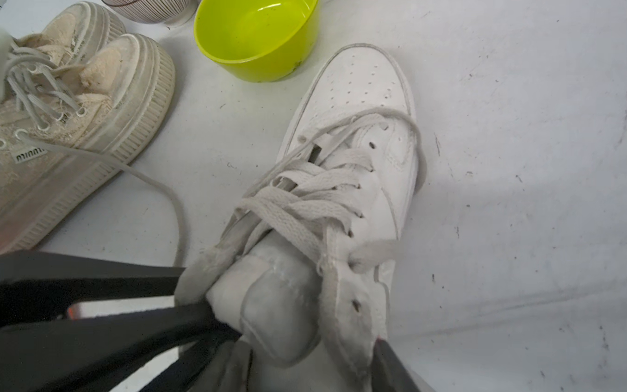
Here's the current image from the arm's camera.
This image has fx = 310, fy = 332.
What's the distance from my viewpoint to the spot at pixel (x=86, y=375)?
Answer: The depth is 9.2 cm.
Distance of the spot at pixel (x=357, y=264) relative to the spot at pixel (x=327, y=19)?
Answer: ~25.3 cm
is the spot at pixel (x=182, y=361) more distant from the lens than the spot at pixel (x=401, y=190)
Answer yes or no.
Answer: No
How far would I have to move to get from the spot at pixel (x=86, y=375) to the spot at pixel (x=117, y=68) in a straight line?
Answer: 27.2 cm
